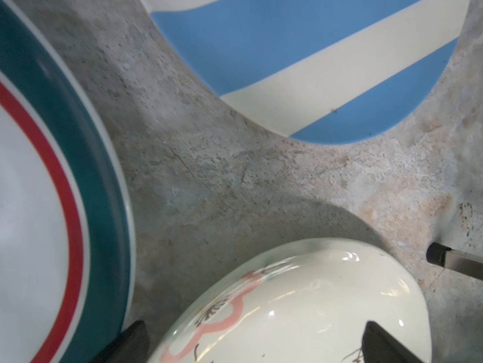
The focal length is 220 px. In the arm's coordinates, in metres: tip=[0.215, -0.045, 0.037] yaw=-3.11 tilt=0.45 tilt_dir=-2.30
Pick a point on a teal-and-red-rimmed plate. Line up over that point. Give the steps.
Teal-and-red-rimmed plate: at (39, 233)
Where the gripper would land: (243, 309)
Offset right in the image ≈ -0.084 m
Offset up in the image ≈ 0.039 m
Image right, in the arm's axes = (cos(yaw), sin(yaw)) = (cos(-3.11), sin(-3.11)) = (-1.000, -0.032)
Image up, in the arm's axes = (-sin(yaw), cos(yaw)) = (0.032, -1.000)
Move = offset right × image right + offset up × image up = -0.084 × (-1.000, -0.032) + 0.039 × (0.032, -1.000) = (0.085, -0.036) m
Target = tip + move = (0.215, -0.045) + (0.085, -0.036) = (0.300, -0.081) m
Distance to move = √(0.085² + (-0.036)²) = 0.092 m
Lined up before the move (within 0.02 m)? 0.092 ≥ 0.02, so no
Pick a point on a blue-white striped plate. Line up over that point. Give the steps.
Blue-white striped plate: at (324, 69)
Where the gripper would land: (243, 309)
Offset right in the image ≈ 0.049 m
Offset up in the image ≈ 0.114 m
Image right, in the arm's axes = (cos(yaw), sin(yaw)) = (cos(-3.11), sin(-3.11)) = (-1.000, -0.032)
Image up, in the arm's axes = (-sin(yaw), cos(yaw)) = (0.032, -1.000)
Move = offset right × image right + offset up × image up = 0.049 × (-1.000, -0.032) + 0.114 × (0.032, -1.000) = (-0.045, -0.116) m
Target = tip + move = (0.215, -0.045) + (-0.045, -0.116) = (0.170, -0.161) m
Distance to move = √((-0.045)² + (-0.116)²) = 0.124 m
Lined up before the move (within 0.02 m)? 0.124 ≥ 0.02, so no
